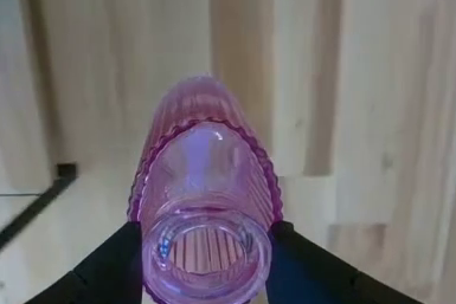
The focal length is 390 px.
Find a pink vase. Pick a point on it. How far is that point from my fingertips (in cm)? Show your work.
Where the fingertips would meet: pixel (208, 242), depth ≈ 11.0 cm
Pink vase: pixel (206, 194), depth ≈ 10.6 cm
Ahead = object depth - fingertip depth = 10.6 - 11.0 = -0.4 cm
Right of the fingertips ≈ -0.1 cm
Down from the fingertips ≈ -1.4 cm
Distance = sqrt(ahead^2 + right^2 + down^2) = sqrt((-0.4)^2 + (-0.1)^2 + (-1.4)^2) = 1.5 cm
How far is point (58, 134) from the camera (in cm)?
31.0
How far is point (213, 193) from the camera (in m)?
0.11
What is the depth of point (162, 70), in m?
0.28
